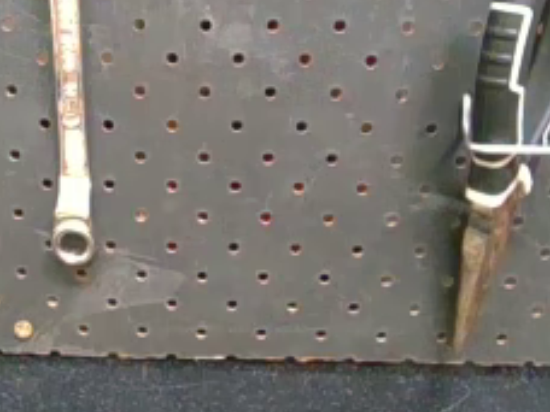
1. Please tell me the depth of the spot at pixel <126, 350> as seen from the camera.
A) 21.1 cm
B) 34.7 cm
B)
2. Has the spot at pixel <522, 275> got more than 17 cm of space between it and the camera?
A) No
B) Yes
B)
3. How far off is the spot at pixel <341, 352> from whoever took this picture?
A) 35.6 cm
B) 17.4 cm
A)
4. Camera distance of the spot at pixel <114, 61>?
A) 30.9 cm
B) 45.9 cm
A)
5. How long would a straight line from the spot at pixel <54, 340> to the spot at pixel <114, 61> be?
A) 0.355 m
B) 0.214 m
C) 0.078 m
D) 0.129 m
D)
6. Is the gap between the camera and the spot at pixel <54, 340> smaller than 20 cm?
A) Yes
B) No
B)
